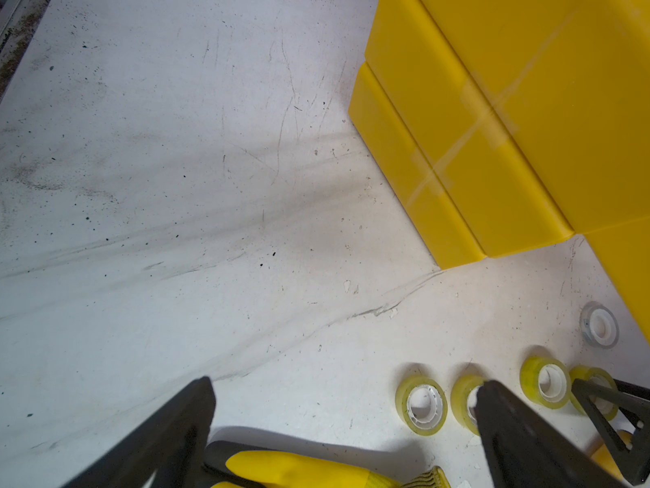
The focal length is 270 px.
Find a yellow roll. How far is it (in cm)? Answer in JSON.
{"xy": [546, 383], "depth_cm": 30.0}
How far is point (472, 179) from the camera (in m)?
0.20
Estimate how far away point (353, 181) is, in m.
0.31
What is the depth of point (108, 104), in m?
0.28
